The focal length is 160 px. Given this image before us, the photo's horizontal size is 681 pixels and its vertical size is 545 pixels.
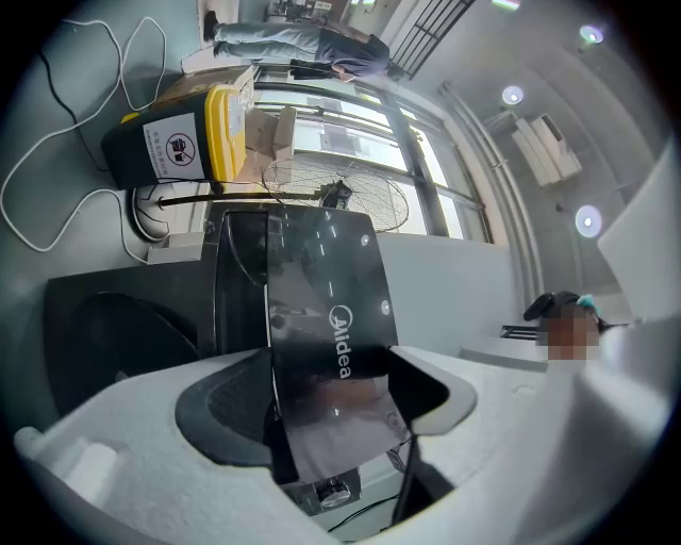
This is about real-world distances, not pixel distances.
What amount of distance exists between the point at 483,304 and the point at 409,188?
182.1cm

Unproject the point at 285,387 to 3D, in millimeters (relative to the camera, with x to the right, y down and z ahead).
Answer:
(-27, 63, 71)

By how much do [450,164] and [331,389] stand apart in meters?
4.269

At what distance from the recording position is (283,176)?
1.121m

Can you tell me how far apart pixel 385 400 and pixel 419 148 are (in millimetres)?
3169

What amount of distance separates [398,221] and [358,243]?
185.6 centimetres

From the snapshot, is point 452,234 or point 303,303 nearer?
point 303,303

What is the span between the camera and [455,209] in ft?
7.836

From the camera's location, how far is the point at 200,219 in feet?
3.432

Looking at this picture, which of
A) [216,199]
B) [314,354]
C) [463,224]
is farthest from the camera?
[463,224]

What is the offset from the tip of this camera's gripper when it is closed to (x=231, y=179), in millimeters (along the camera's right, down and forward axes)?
(-442, -414, 429)

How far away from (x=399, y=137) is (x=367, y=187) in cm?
147.4

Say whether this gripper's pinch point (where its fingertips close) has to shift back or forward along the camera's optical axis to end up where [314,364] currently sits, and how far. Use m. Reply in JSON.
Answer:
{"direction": "back", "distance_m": 0.033}

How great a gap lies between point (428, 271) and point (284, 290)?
147.6cm

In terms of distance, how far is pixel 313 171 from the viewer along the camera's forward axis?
1.468 m

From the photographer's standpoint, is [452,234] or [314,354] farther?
[452,234]

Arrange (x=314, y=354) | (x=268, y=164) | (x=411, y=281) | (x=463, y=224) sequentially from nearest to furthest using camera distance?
(x=314, y=354), (x=268, y=164), (x=411, y=281), (x=463, y=224)

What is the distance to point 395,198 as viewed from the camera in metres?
1.843

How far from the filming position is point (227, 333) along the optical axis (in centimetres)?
7.8

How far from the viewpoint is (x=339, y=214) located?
0.107 metres

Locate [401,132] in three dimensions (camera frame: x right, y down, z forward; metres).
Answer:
(1.094, -2.311, 2.163)

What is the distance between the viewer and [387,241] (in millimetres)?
1226

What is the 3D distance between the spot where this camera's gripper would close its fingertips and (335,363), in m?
0.031

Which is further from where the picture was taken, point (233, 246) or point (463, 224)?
point (463, 224)

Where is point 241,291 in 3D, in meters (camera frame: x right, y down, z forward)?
(-0.057, 0.014, 0.087)

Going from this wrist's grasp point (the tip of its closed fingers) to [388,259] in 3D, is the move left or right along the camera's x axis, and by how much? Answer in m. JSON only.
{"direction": "right", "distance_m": 0.385}

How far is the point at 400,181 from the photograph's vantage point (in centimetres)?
199.0
